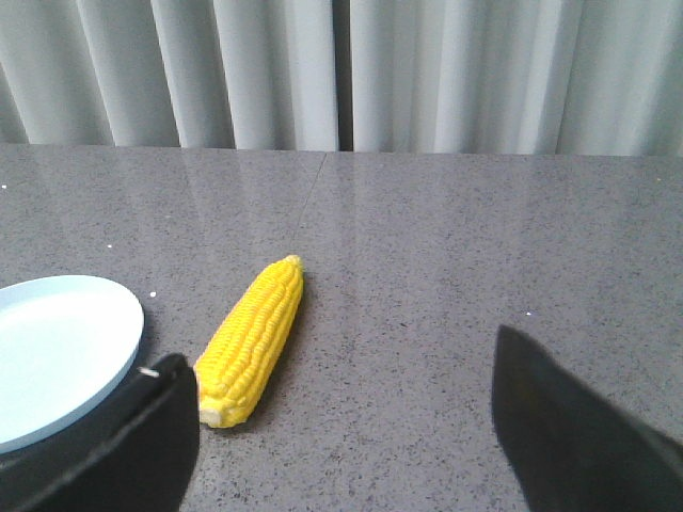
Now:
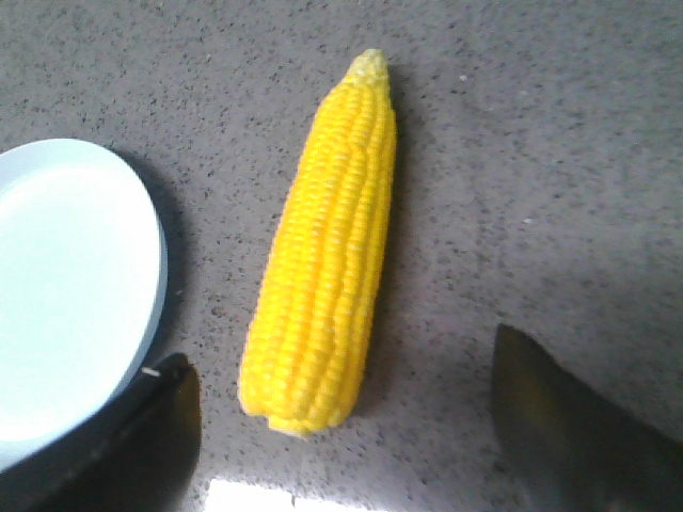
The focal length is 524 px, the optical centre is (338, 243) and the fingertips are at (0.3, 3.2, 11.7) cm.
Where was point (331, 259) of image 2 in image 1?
[257, 324]
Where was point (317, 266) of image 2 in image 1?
[249, 325]
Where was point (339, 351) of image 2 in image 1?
[253, 365]
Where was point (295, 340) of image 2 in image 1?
[230, 353]
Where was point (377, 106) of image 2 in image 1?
[295, 273]
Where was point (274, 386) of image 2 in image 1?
[212, 374]
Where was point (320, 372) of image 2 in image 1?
[240, 371]
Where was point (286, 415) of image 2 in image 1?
[215, 391]
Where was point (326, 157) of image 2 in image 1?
[263, 284]
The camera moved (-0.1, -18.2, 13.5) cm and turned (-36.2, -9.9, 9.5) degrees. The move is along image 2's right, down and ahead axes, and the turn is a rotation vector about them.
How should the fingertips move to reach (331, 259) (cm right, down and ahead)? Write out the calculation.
In image 1: (257, 324)
Lens distortion: small
Corrected for the turn = (257, 324) rotated by (36.2, 9.9, -9.5) degrees = (333, -21)
Shift in y = -21 - 259 = -280 px
Pixels from centre = -21 - 243 = -264 px
Depth = (focal length * move down - pixels from centre * move ahead) / shift = (524 * (-18.2) - (-264) * 13.5) / (-280) = (-9536.8 - (-3564)) / (-280) = -5972.8 / (-280) = 21.3 cm
Right of the camera = (x - centre x) * depth / focal length = (331 - 338) * 21.3 / 524 = -0.3 cm
Down from the camera = (y - centre y) * depth / focal length = (259 - 243) * 21.3 / 524 = 0.7 cm
From the fingertips = (right, down, depth) - fingertips = (-0.3, 0.7, 21.3) - (0.3, 3.2, 11.7) = (-0.6, -2.5, 9.6) cm
Would the fingertips close on that exact spot? no
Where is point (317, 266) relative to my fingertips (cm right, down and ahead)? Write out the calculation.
In image 1: (249, 325)
Lens distortion: small
Corrected for the turn = (249, 325) rotated by (36.2, 9.9, -9.5) degrees = (325, -18)
Shift in y = -18 - 266 = -284 px
Pixels from centre = -18 - 243 = -261 px
Depth = (focal length * move down - pixels from centre * move ahead) / shift = (524 * (-18.2) - (-261) * 13.5) / (-284) = (-9536.8 - (-3523.5)) / (-284) = -6013.3 / (-284) = 21.2 cm
Right of the camera = (x - centre x) * depth / focal length = (317 - 338) * 21.2 / 524 = -0.8 cm
Down from the camera = (y - centre y) * depth / focal length = (266 - 243) * 21.2 / 524 = 0.9 cm
From the fingertips = (right, down, depth) - fingertips = (-0.8, 0.9, 21.2) - (0.3, 3.2, 11.7) = (-1.1, -2.3, 9.5) cm
Would the fingertips close on that exact spot? no
